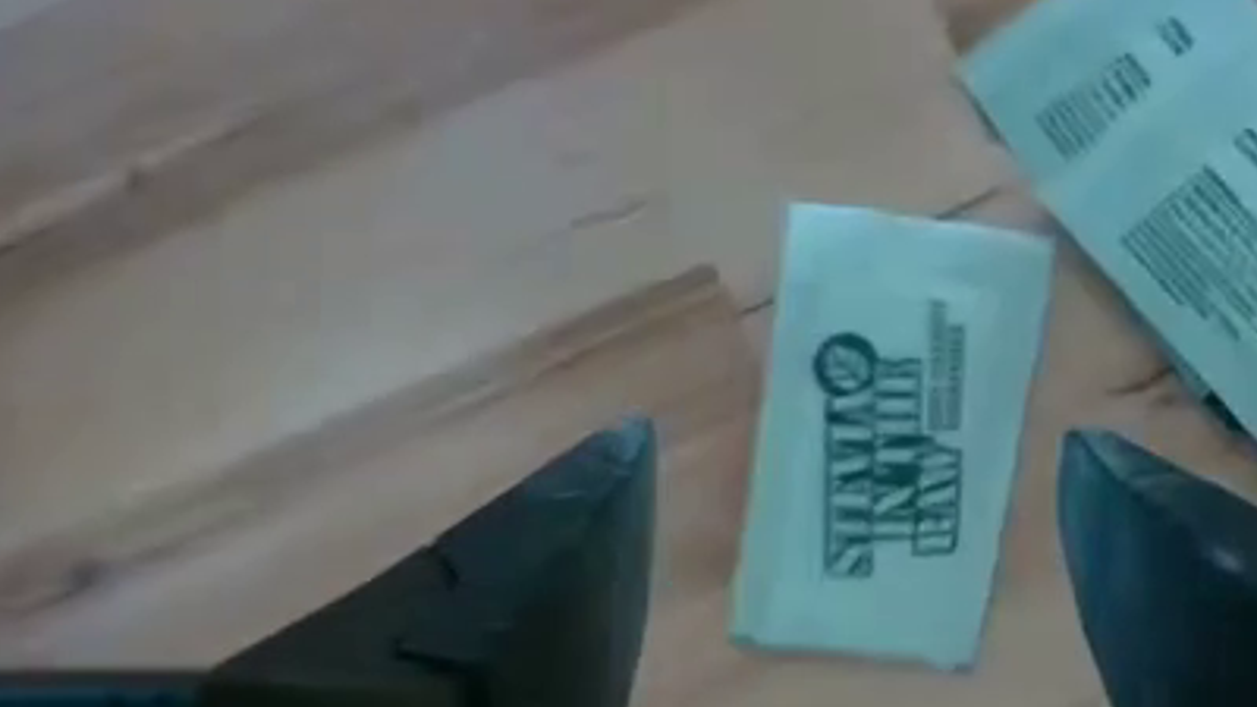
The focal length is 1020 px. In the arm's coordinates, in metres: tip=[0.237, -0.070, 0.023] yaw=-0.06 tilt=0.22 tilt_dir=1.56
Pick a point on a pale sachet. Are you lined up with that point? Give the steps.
Pale sachet: at (909, 309)
Spot straight below the gripper: (858, 415)
Offset right in the picture ≈ 0.007 m
Offset up in the picture ≈ 0.014 m
Picture right, in the arm's axes = (cos(yaw), sin(yaw)) = (cos(-0.06), sin(-0.06)) = (0.998, -0.060)
Picture up, in the arm's axes = (-sin(yaw), cos(yaw)) = (0.060, 0.998)
Move = offset right × picture right + offset up × picture up = 0.007 × (0.998, -0.060) + 0.014 × (0.060, 0.998) = (0.008, 0.014) m
Target = tip + move = (0.237, -0.070) + (0.008, 0.014) = (0.245, -0.056) m
Distance to move = √(0.008² + 0.014²) = 0.016 m
Lined up (within 0.02 m)? 0.016 < 0.02, so yes
